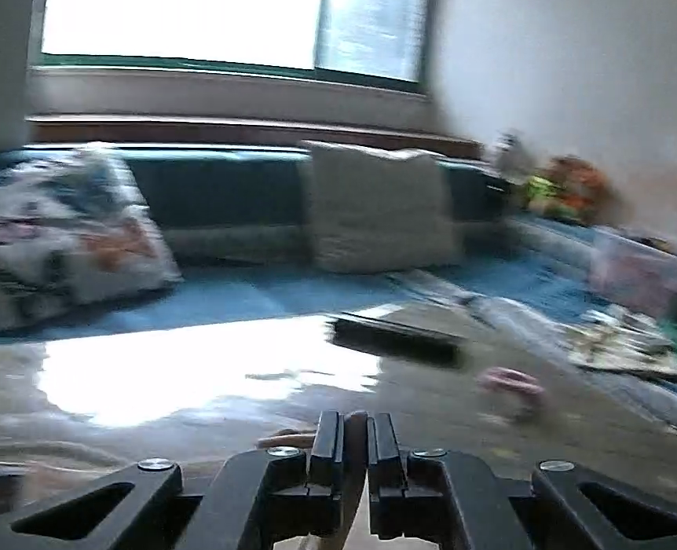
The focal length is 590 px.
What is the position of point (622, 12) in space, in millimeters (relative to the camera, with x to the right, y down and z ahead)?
(1130, -1061, 1985)

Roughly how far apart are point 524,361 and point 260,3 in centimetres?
254.7

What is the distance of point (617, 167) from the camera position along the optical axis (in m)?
2.118

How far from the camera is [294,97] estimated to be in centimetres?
278.5

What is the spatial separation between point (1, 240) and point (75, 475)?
1.217 metres

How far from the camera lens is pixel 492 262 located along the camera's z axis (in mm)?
2293

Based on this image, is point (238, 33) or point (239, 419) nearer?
point (239, 419)

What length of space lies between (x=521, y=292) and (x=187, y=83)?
5.618ft

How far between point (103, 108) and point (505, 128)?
1.852m

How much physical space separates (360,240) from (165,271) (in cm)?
74.7

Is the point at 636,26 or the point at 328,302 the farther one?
the point at 636,26

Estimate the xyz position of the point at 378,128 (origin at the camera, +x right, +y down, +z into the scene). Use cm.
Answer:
(20.8, -77.9, 304.9)

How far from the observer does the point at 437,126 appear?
3093mm

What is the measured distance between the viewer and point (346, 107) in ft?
9.627

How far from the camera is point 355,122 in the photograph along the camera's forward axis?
2976mm

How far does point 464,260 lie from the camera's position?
230.4cm

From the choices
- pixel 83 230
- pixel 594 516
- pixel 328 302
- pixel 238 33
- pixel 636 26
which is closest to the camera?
pixel 594 516

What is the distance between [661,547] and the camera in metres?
0.064

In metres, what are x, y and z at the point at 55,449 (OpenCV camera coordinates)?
(-0.227, 0.138, 0.414)

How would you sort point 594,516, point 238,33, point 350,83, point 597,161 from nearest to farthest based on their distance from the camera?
point 594,516, point 597,161, point 238,33, point 350,83

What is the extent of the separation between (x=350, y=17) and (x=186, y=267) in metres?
1.786

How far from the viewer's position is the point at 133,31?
7.997 ft

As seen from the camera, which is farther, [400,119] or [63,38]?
[400,119]
